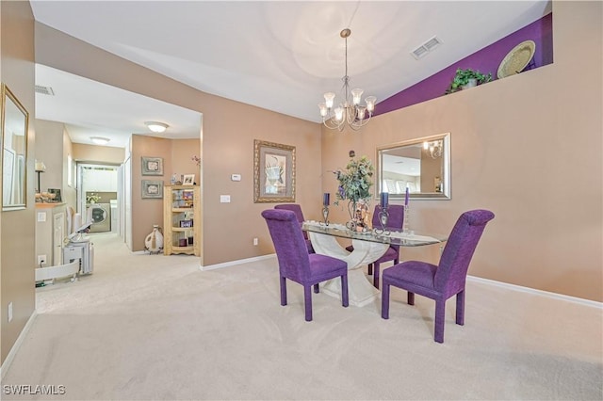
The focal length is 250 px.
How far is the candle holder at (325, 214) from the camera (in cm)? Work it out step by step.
Endpoints: (325, 204), (325, 225)
Physical size ≈ 27.0 cm
Size in the image = 225 - 204 = 21 px
Distance from the camera = focal length · physical size / size in the image = 250 · 27.0 / 21 = 321.4 cm
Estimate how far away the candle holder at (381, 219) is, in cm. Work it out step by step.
Endpoints: (380, 206), (382, 235)
Physical size ≈ 29.9 cm
Size in the image = √((382 - 380)² + (235 - 206)²) = 29 px
Distance from the camera = focal length · physical size / size in the image = 250 · 29.9 / 29 = 257.8 cm
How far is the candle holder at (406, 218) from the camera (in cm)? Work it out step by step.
Endpoints: (405, 205), (407, 233)
Physical size ≈ 36.6 cm
Size in the image = √((407 - 405)² + (233 - 205)²) = 28 px
Distance from the camera = focal length · physical size / size in the image = 250 · 36.6 / 28 = 326.8 cm
